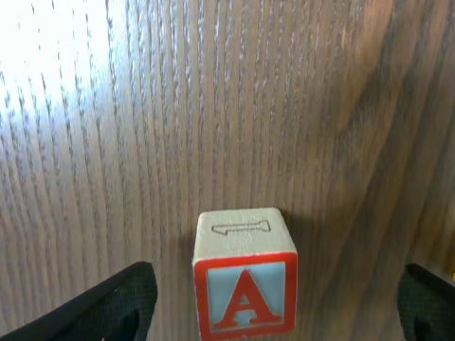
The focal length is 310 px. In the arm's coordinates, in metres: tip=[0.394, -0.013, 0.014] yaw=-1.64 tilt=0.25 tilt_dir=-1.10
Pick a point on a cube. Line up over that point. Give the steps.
Cube: at (245, 252)
Spot straight below the gripper: (271, 279)
Gap right in the image ≈ -0.008 m
Gap up in the image ≈ 0.011 m
Image right, in the arm's axes = (cos(yaw), sin(yaw)) = (cos(-1.64), sin(-1.64)) = (-0.069, -0.998)
Image up, in the arm's axes = (-sin(yaw), cos(yaw)) = (0.998, -0.069)
Move = gap right × image right + gap up × image up = -0.008 × (-0.069, -0.998) + 0.011 × (0.998, -0.069) = (0.012, 0.007) m
Target = tip + move = (0.394, -0.013) + (0.012, 0.007) = (0.406, -0.006) m
Length of the move = √(0.012² + 0.007²) = 0.014 m
Lined up to begin with (within 0.02 m)? 0.014 < 0.02, so yes
